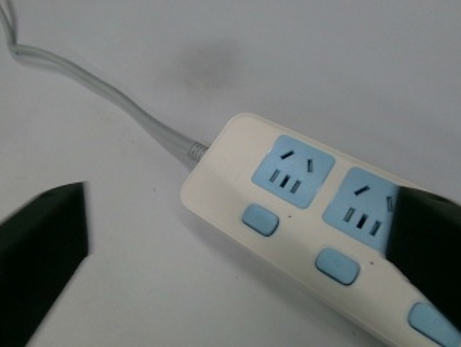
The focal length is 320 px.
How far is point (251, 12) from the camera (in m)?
0.267
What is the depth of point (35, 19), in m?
0.358
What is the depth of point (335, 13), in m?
0.241
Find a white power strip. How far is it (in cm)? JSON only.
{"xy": [298, 200], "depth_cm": 16.4}
